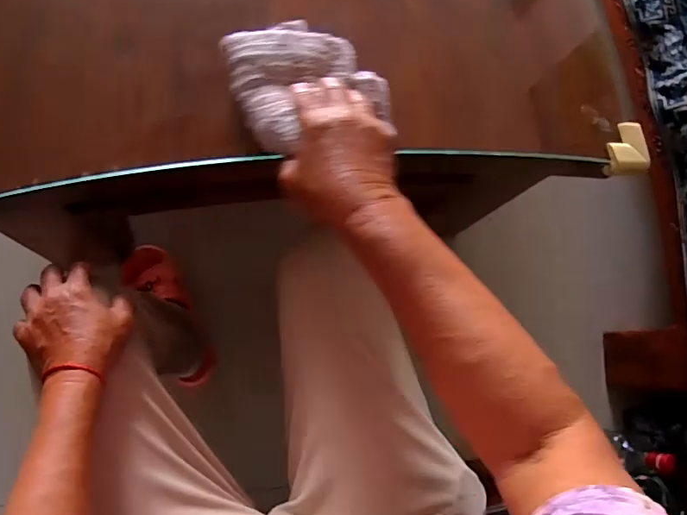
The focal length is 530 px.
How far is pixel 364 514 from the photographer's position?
0.422m

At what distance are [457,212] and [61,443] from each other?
2.407 feet

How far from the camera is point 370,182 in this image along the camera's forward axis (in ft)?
1.235

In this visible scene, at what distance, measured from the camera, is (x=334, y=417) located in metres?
0.450

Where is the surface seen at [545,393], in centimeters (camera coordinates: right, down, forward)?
(12.7, 8.2, 30.7)

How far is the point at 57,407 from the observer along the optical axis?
341 millimetres

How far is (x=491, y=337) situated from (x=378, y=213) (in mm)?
114

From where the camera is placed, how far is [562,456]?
0.931 feet

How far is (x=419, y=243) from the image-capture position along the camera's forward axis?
0.358 metres

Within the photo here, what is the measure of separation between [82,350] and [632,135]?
0.593 metres

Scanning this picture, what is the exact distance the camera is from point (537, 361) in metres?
0.316

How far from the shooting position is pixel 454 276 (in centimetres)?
35.0

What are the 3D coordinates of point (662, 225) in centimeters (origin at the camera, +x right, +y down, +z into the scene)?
(60.2, -8.4, 88.0)

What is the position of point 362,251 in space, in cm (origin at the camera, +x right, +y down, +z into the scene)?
(1.3, -0.4, 36.1)

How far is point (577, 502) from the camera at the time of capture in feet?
0.809

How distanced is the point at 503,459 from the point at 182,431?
28.7 centimetres
